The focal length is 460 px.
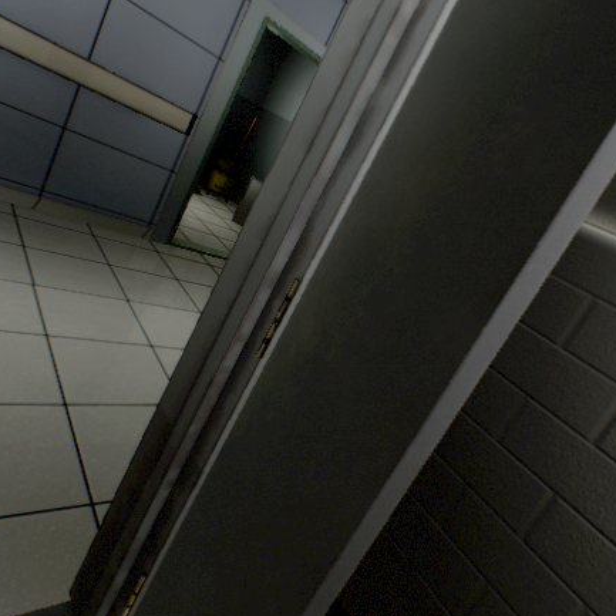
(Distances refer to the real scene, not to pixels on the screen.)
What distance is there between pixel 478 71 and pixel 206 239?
461 centimetres

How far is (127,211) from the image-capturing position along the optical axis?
3.92 meters

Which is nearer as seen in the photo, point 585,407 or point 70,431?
point 585,407

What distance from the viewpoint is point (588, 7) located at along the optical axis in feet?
1.60

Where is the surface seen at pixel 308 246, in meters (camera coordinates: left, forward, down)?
(0.00, 0.83, -0.11)

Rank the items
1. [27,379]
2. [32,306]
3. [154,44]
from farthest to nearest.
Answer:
[154,44], [32,306], [27,379]

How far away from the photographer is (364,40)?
758 mm

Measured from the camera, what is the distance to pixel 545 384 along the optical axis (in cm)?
124

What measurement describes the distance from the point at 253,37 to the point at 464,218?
3.77 meters

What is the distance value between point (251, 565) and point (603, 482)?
2.96 feet

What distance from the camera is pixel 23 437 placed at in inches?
66.7

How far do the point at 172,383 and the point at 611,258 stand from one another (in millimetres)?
1173

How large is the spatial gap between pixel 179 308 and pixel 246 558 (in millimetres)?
2563

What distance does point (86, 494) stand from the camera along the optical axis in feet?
5.24

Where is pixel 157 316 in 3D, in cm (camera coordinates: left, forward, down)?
(92, 293, 5)

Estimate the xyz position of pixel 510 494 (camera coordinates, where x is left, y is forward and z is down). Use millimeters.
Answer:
(-579, 1266, 530)

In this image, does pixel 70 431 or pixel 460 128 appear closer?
pixel 460 128

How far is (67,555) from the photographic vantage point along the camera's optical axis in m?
1.40

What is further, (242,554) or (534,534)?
(534,534)

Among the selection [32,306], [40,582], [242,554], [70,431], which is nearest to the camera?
[242,554]

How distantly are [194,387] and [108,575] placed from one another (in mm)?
507

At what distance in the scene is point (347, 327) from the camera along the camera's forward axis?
0.71m

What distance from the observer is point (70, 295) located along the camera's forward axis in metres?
2.69
